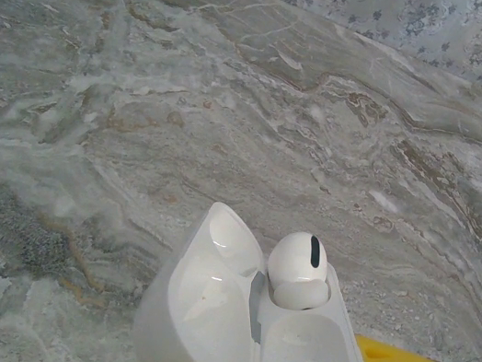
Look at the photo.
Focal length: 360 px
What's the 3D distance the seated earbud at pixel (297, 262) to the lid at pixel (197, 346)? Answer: About 3.3 cm.
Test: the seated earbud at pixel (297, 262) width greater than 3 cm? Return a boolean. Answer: False
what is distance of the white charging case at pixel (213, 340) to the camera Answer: About 5.8 cm.
